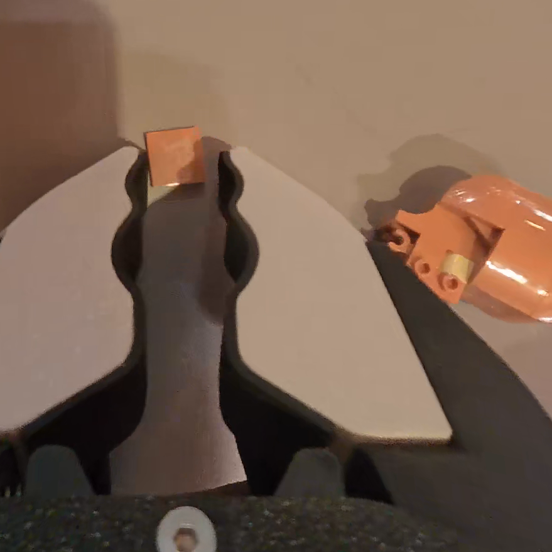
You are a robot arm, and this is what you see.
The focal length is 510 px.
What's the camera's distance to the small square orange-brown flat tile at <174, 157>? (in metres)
approximately 0.138 m
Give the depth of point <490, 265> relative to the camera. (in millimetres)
approximately 147 mm
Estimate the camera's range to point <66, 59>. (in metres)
approximately 0.126 m
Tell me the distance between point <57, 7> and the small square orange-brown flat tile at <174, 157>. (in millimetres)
approximately 54 mm
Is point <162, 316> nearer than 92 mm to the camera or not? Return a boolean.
false
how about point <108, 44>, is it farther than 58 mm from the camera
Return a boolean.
true
